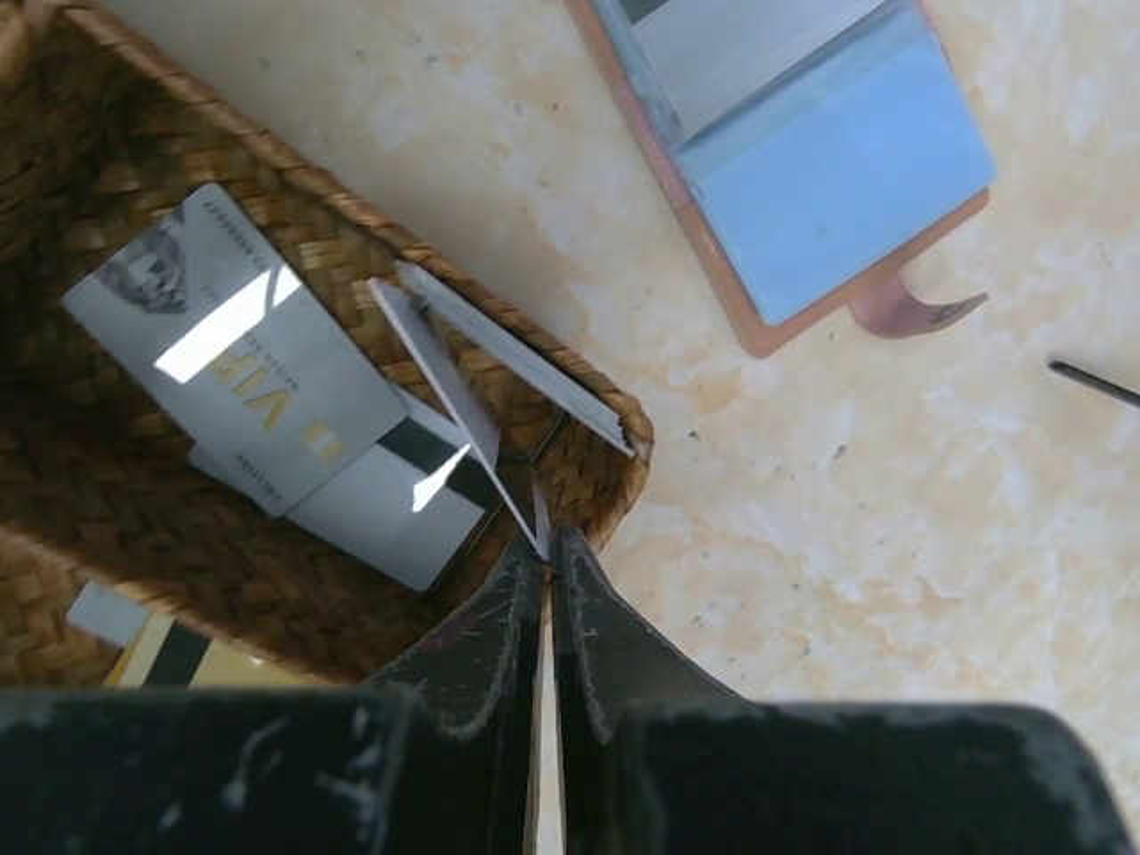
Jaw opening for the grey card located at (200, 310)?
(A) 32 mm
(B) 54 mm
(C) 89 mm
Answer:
B
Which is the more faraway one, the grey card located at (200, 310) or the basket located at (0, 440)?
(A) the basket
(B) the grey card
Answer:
B
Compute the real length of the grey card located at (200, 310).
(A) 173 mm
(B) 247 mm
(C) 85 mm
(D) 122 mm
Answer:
C
